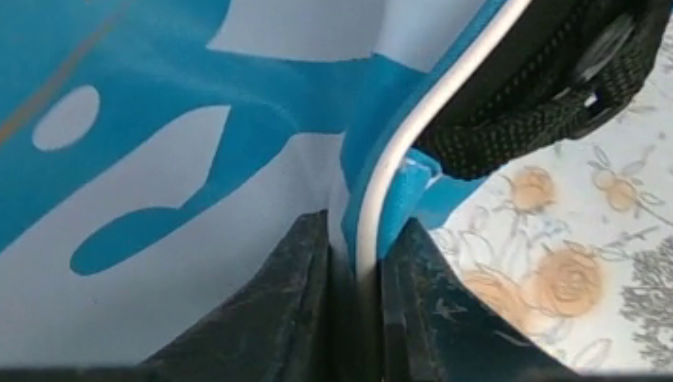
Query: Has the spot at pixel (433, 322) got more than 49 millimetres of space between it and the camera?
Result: Yes.
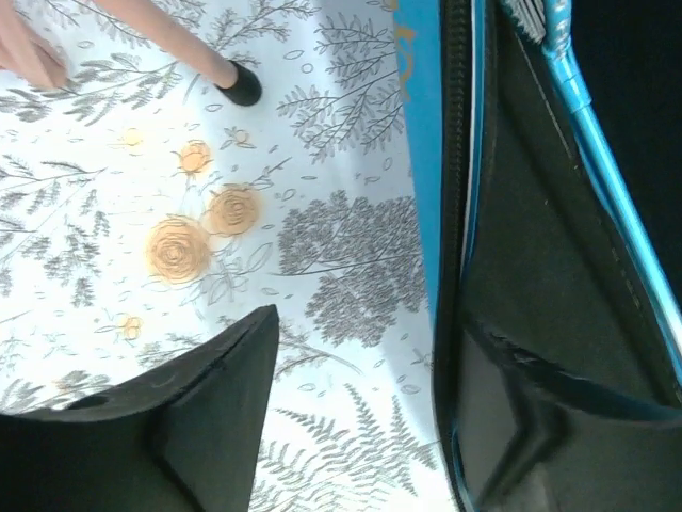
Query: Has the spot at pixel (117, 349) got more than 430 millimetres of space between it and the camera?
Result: No.
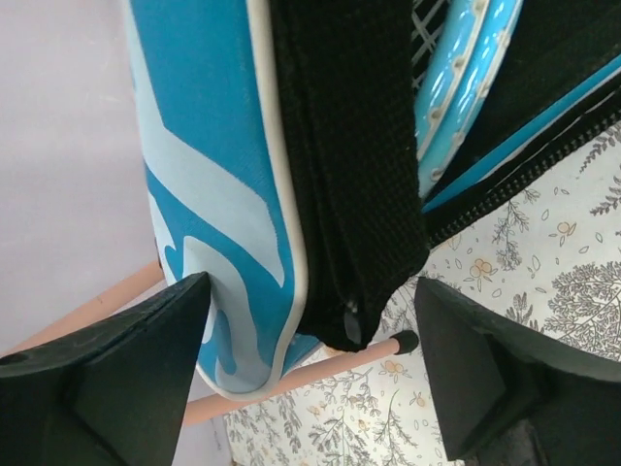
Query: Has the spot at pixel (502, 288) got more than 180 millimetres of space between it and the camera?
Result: Yes.
